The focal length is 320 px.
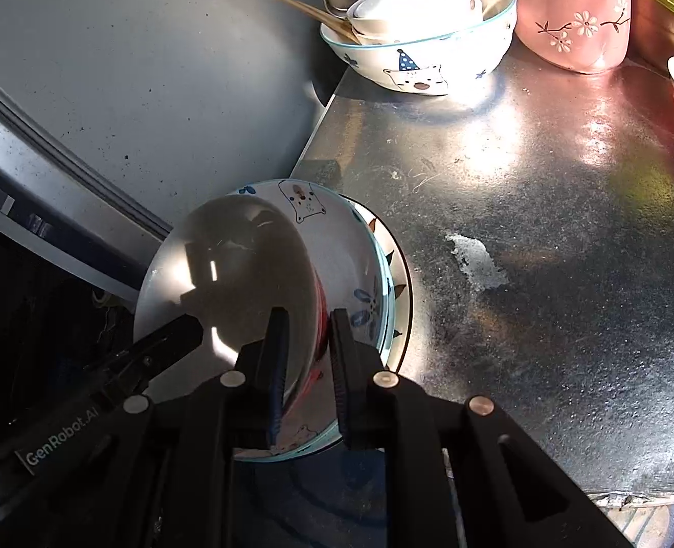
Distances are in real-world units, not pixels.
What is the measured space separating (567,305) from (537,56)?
26.9 cm

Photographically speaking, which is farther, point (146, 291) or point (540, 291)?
point (540, 291)

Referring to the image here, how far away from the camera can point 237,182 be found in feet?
1.023

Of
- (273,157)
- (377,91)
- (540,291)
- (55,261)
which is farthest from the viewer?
(55,261)

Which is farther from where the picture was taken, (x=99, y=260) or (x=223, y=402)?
(x=99, y=260)

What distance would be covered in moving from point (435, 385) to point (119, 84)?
0.323 m

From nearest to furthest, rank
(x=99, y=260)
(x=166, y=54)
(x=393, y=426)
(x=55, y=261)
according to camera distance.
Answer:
(x=393, y=426)
(x=166, y=54)
(x=99, y=260)
(x=55, y=261)

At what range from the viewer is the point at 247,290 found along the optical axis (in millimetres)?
146

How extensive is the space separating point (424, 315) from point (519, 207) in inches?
4.03

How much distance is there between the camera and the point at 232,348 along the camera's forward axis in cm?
14.8

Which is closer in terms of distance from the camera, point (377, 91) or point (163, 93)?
point (163, 93)

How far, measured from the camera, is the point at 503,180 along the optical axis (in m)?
0.205

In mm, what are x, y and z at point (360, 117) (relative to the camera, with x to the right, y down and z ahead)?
(27, -158, 292)

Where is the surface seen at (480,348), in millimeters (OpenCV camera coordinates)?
(88, 46, 174)

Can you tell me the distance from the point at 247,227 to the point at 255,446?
0.094 metres

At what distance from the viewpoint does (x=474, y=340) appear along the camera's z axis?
0.177m

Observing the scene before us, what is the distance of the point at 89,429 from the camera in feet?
0.167

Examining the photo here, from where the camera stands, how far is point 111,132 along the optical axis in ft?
0.609

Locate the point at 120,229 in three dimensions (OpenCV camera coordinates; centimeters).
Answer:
(-18.2, -3.4, 21.8)

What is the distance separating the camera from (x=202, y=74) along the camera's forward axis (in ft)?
0.774

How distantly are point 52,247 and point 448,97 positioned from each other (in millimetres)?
791

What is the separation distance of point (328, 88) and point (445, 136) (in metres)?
0.237

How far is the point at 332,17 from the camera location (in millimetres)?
236
